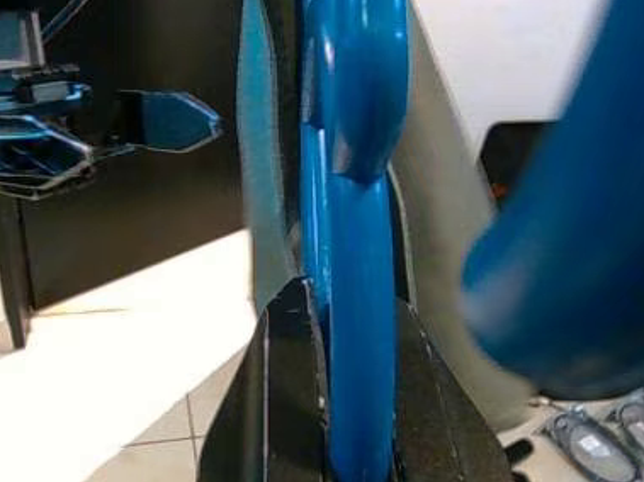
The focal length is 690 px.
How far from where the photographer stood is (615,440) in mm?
1313

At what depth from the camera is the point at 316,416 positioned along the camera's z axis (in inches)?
2.88

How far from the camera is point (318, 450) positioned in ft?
0.23

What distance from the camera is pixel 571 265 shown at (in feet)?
0.26

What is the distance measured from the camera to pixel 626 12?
2.72 inches

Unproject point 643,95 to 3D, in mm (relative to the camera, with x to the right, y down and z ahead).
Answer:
(31, -14, 69)

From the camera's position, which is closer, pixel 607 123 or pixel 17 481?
pixel 607 123

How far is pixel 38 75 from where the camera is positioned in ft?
0.97

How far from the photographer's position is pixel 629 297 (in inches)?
3.04

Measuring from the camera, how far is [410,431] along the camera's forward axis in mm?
75

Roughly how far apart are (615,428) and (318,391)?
1.41m

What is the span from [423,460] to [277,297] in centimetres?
3.1

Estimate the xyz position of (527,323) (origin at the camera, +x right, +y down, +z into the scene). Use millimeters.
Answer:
(25, 10, 87)

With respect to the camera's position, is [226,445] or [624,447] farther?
[624,447]

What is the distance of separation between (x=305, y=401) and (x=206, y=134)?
241 mm

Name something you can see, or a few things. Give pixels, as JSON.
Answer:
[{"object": "blue wire", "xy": [349, 313]}]
